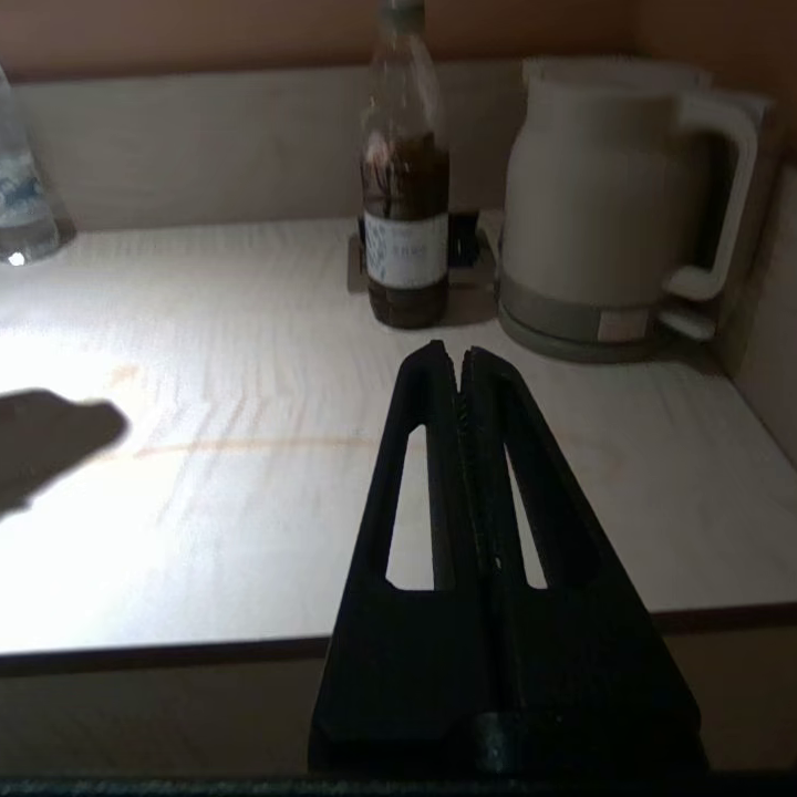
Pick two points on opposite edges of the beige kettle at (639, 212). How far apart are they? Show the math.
Real span ≈ 16.7 cm
Opposite edges: (506, 202), (752, 222)
Apparent span = √((752 − 506)² + (222 − 202)²) = 247 px
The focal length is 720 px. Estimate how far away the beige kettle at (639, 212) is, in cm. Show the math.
Distance from the camera = focal length × real span / apparent span = 720 × 16.7 / 247 = 48.7 cm
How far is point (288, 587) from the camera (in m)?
0.38
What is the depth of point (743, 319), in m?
0.49
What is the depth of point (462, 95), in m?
0.71
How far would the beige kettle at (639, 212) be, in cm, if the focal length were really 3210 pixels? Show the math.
Distance from the camera = focal length × real span / apparent span = 3210 × 16.7 / 247 = 217.0 cm
